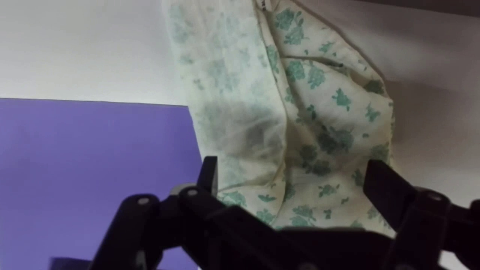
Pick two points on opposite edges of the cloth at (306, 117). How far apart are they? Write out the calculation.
Actual size ≈ 13.1 cm
Edges: (192, 117), (393, 117)
Size in pixels = 393 - 192 = 201 px
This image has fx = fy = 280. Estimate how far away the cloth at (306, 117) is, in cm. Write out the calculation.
Distance from the camera = focal length * actual size / size in pixels = 280 * 13.1 / 201 = 18.2 cm
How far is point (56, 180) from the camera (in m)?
0.222
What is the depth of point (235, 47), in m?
0.185
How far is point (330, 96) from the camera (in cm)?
17.8
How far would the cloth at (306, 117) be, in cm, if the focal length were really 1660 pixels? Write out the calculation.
Distance from the camera = focal length * actual size / size in pixels = 1660 * 13.1 / 201 = 108.2 cm
